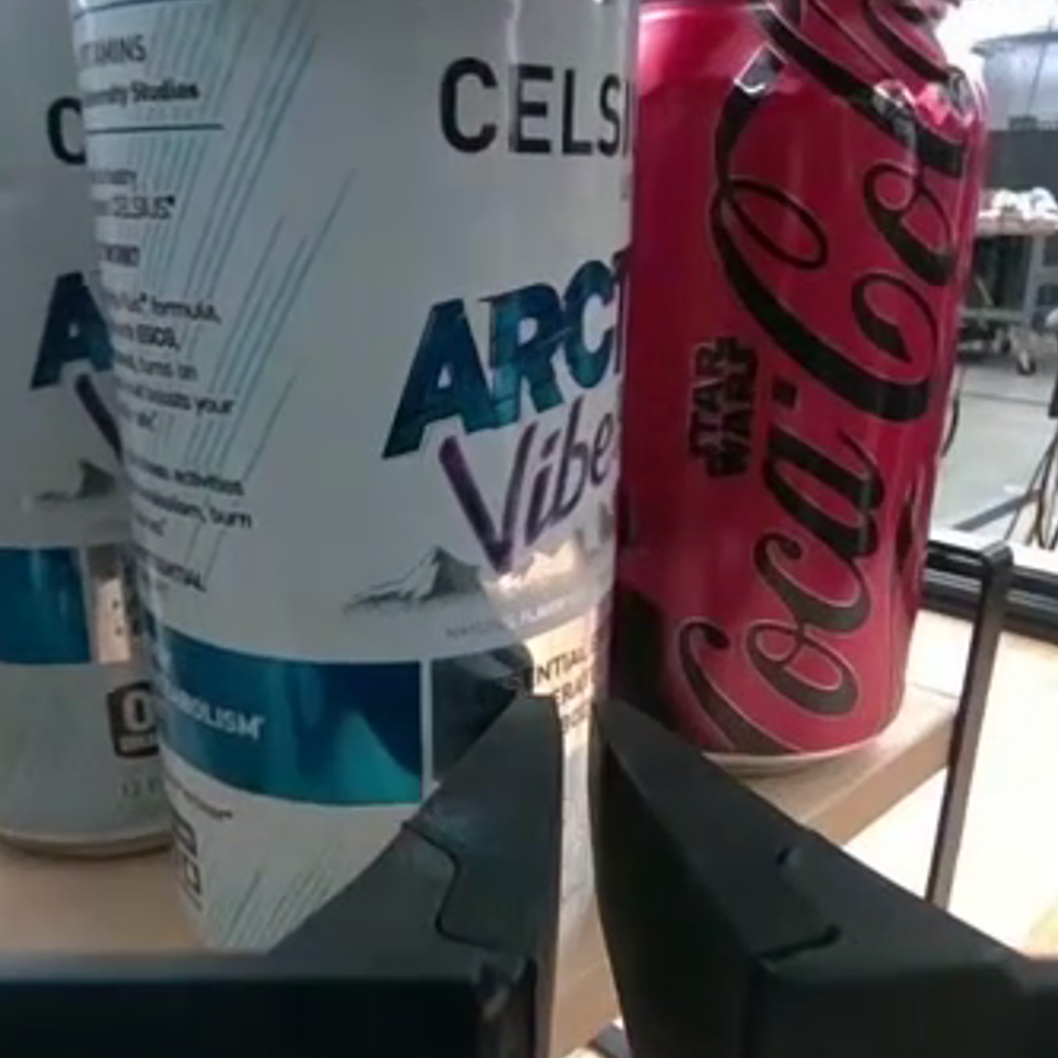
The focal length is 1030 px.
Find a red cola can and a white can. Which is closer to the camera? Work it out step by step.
Red cola can: at (811, 112), depth ≈ 13.7 cm
White can: at (360, 138), depth ≈ 9.2 cm
Depths: 9.2 < 13.7
Closer to the camera: white can
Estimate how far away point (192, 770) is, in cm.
12.1
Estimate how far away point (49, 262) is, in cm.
12.4
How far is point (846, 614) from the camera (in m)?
0.16
